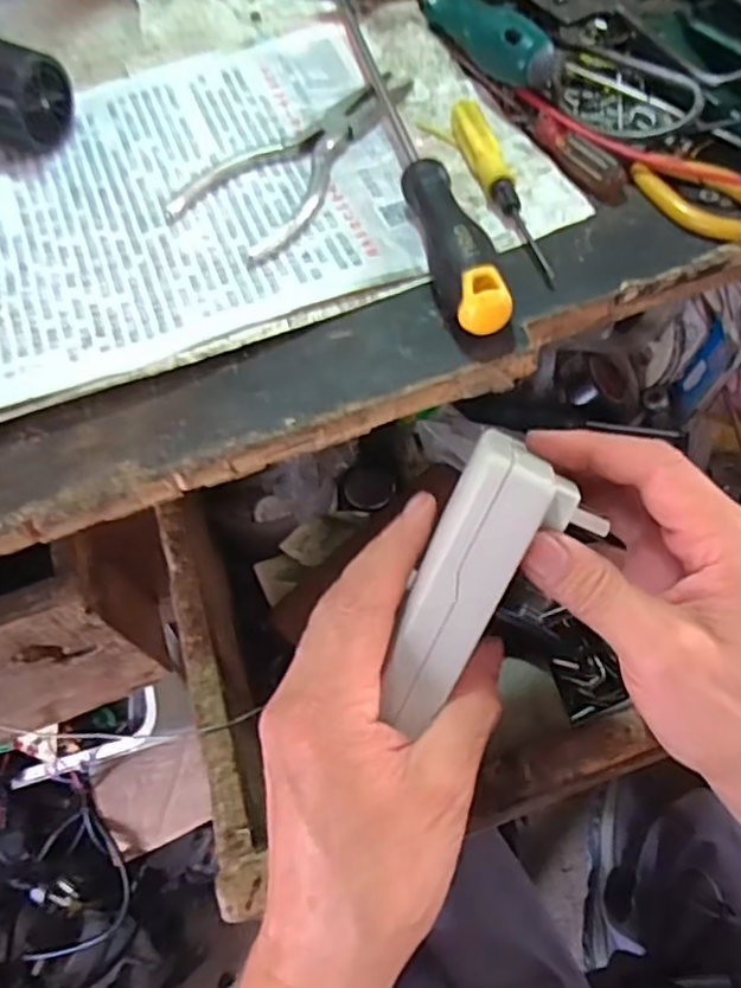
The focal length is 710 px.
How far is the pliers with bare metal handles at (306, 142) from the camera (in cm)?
37.0
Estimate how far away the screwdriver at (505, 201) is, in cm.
34.3
